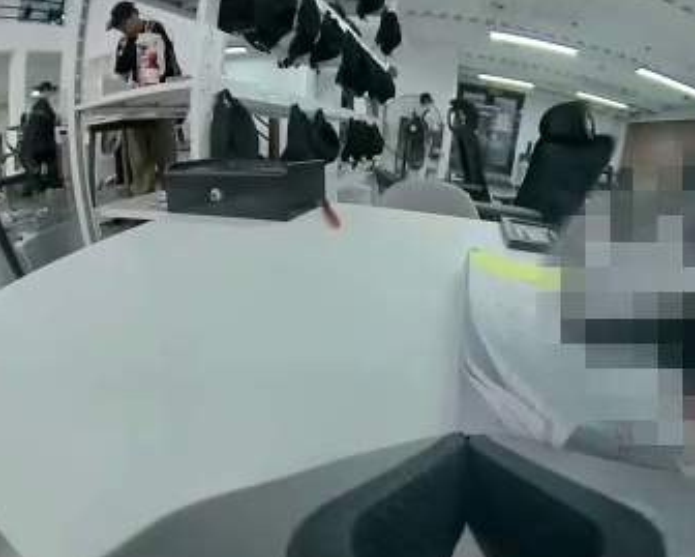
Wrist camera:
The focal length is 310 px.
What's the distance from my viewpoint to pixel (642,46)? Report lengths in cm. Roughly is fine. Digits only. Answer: 227
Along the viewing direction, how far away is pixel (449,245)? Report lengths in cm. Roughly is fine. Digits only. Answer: 39
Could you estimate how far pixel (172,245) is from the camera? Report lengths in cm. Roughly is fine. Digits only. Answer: 39
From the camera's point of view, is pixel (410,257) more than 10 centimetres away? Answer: yes
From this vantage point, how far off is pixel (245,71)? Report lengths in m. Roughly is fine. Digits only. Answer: 4.49
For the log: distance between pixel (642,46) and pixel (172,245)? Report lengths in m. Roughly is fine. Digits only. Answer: 5.22
